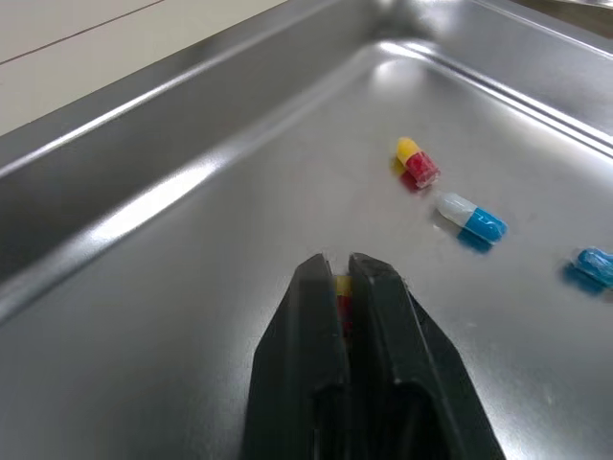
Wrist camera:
**Question:** Depth of the blue-white capsule at pixel (472, 219) from the viewer in meters?
**Answer:** 0.114 m

**Question:** Distance, pixel (164, 223) to the blue-white capsule at pixel (472, 219) in meters?
**Answer:** 0.092 m

**Question:** What's the depth of pixel (531, 38) in this frame in meters?
**Answer:** 0.154 m

**Question:** What depth would a depth sensor at the camera report for pixel (45, 250) in meters?
**Answer:** 0.099 m

**Question:** How much farther away does pixel (534, 95) sit than pixel (425, 292) in meters?
**Answer:** 0.049 m

**Question:** Is pixel (265, 118) more distant from the camera than 0.27 m? Return a boolean.
**Answer:** false

